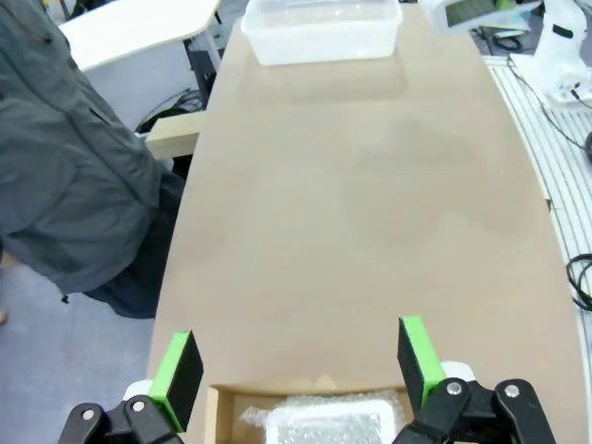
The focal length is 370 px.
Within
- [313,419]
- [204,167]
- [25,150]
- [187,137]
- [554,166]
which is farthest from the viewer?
[187,137]

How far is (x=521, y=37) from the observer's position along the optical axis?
6.998ft

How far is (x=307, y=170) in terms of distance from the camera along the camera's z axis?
58.3cm

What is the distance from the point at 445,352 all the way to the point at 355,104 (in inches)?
17.93

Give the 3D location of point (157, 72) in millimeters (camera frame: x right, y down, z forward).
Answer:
(-1038, -1127, 2468)

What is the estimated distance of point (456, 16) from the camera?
0.289 metres

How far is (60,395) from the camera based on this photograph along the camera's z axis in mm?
1350

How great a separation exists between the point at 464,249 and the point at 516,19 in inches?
113.41

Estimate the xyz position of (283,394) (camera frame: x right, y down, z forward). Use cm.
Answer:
(-1.5, 20.1, 39.6)

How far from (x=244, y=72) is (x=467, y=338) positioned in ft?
2.202

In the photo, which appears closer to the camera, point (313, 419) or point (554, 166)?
point (313, 419)

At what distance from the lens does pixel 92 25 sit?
1161 millimetres

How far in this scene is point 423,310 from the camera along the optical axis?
1.440ft

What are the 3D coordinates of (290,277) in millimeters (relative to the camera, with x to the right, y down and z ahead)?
(-7, 75, 492)

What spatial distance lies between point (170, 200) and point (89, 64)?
24.35 inches

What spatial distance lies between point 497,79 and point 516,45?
1852 millimetres

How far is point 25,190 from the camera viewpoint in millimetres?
444

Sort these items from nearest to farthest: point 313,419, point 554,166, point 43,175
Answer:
point 313,419 < point 43,175 < point 554,166

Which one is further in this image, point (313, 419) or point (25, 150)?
point (25, 150)

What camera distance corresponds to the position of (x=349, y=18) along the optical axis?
79.6cm

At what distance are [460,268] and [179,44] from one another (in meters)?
2.887

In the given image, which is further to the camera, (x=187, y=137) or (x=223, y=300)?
(x=187, y=137)

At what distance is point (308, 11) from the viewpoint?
2.594 ft
